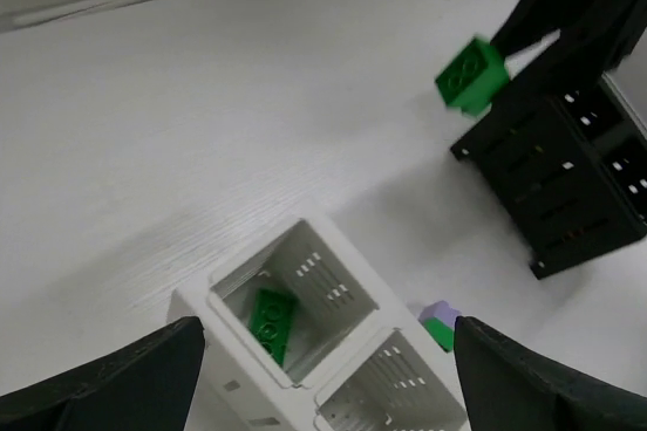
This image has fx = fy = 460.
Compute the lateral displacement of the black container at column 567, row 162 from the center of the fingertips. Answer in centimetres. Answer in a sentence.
The left/right gap between the gripper fingers and the black container at column 567, row 162 measures 22.3 centimetres to the right.

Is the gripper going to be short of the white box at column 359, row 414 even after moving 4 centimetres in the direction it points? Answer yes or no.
Yes

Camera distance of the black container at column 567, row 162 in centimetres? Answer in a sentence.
The estimated depth of the black container at column 567, row 162 from the camera is 43.8 centimetres.

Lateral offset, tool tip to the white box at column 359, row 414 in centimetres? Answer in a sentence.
In the left-right direction, the white box at column 359, row 414 is displaced from the claw by 1.9 centimetres to the right.

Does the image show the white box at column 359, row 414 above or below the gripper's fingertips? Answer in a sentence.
The white box at column 359, row 414 appears below the gripper's fingertips in the image.

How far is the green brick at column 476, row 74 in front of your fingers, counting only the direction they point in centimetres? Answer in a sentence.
The approach-axis offset between the TCP and the green brick at column 476, row 74 is 25.5 centimetres.

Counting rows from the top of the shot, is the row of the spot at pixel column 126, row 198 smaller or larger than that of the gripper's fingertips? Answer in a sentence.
The row number is smaller for the spot at pixel column 126, row 198.

